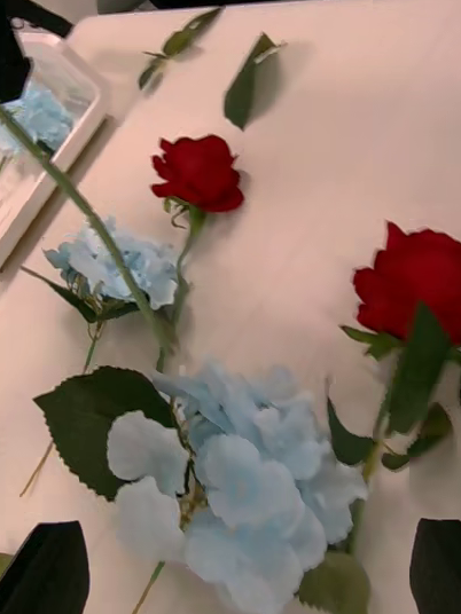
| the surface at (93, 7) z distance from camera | 2070 millimetres |
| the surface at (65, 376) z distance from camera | 490 millimetres |
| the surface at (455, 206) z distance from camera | 307 millimetres |
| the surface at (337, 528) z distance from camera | 238 millimetres |
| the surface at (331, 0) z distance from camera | 483 millimetres |
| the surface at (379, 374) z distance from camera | 292 millimetres |
